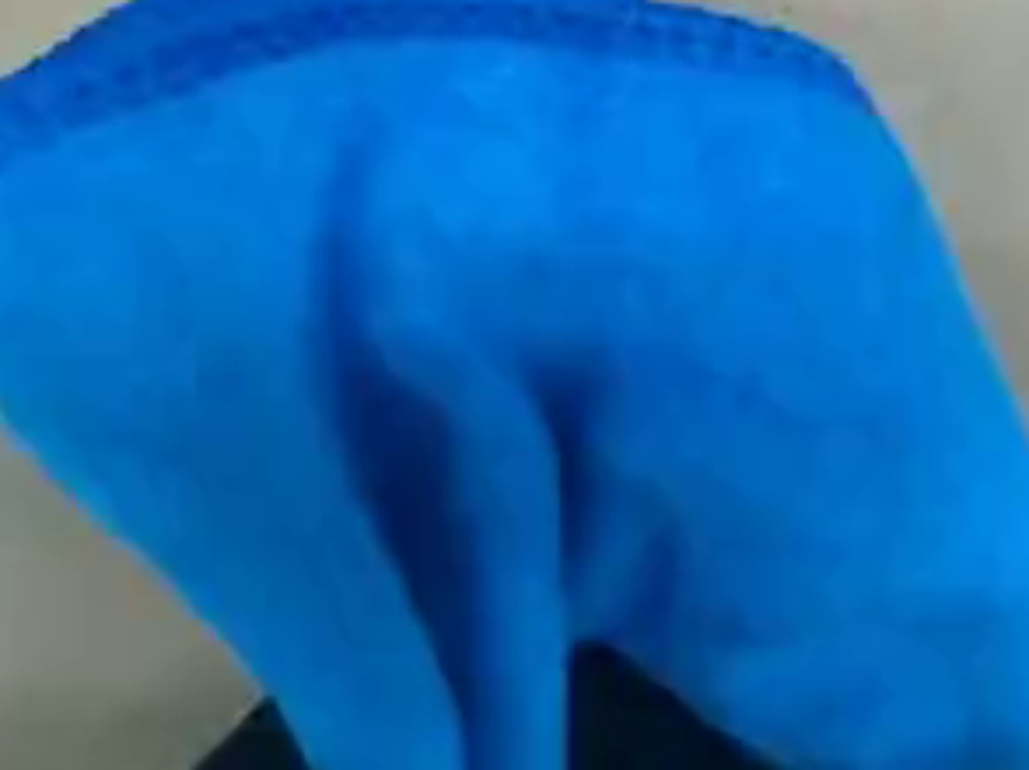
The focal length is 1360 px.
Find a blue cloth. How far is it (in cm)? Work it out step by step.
Pixel: (484, 306)
Opposite edges: (189, 599), (941, 251)
Apparent size = √((941 - 189)² + (599 - 251)²) = 829 px
Actual size ≈ 8.5 cm
Depth = focal length × actual size / apparent size = 1360 × 8.5 / 829 = 13.9 cm
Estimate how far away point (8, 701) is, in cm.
17.0
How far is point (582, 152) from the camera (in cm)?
14.0
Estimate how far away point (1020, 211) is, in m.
0.160
